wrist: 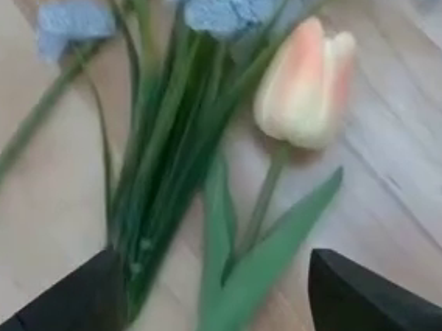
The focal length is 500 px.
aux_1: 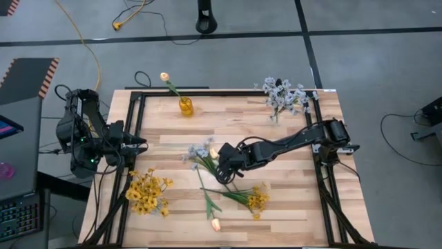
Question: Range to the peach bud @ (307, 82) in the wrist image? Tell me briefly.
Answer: It's roughly 18.7 cm from the lens.

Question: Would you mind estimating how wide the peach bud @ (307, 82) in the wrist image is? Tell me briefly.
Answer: It's about 3.2 cm across.

